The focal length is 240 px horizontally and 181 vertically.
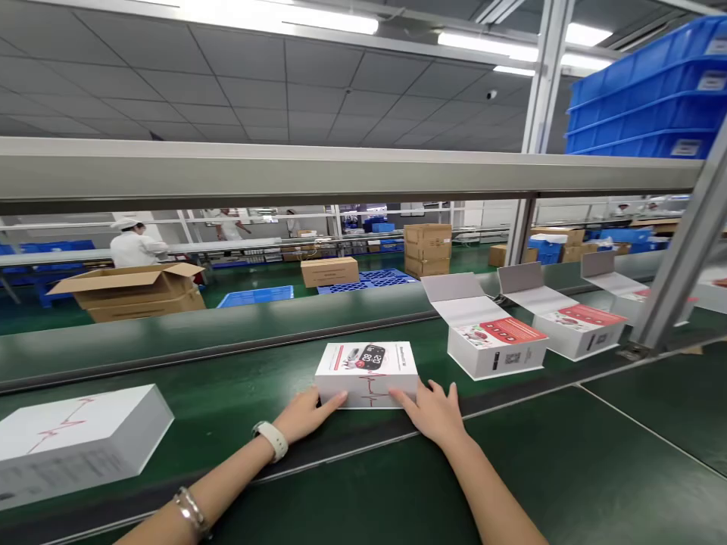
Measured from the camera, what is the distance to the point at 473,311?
573 mm

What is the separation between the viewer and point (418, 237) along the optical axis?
9.438 feet

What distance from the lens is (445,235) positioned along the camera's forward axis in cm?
285.0

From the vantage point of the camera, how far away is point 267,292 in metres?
1.551

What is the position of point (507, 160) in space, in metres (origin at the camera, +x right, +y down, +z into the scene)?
(0.149, -0.154, 0.236)

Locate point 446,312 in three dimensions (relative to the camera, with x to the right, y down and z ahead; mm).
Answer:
(201, 130, 567)

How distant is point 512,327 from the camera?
19.60 inches

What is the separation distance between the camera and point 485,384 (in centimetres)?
48.9

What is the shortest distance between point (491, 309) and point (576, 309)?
0.214 metres

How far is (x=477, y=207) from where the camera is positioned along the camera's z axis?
5238 millimetres

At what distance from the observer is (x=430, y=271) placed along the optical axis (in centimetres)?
300.4

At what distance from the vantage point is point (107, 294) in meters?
1.803

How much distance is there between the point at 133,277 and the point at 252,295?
3.290 feet

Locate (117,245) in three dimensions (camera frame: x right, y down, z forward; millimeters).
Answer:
(-2335, -341, 2288)
